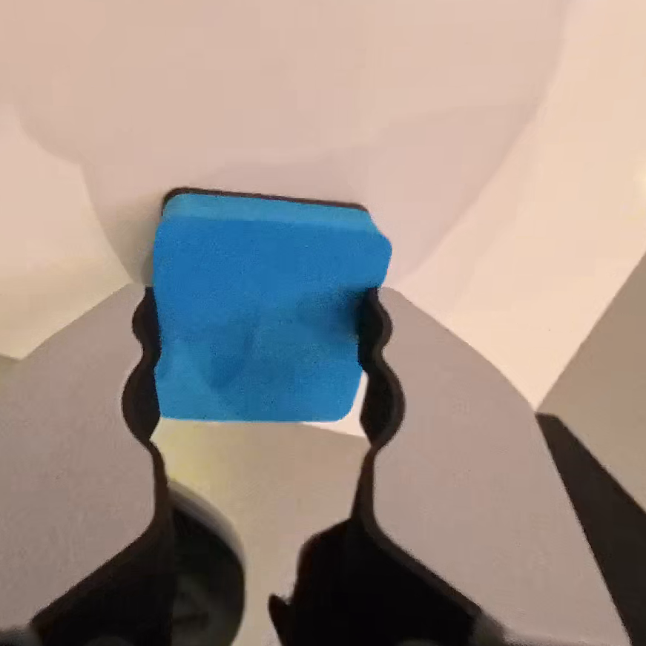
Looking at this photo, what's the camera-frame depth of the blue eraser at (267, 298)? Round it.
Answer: ~5 inches.
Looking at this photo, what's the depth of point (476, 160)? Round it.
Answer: ~6 inches.
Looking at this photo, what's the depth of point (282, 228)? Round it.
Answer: ~5 inches.
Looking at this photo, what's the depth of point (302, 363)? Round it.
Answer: ~5 inches.
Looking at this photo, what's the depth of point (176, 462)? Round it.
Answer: ~7 inches.
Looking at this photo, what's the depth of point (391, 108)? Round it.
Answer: ~5 inches.
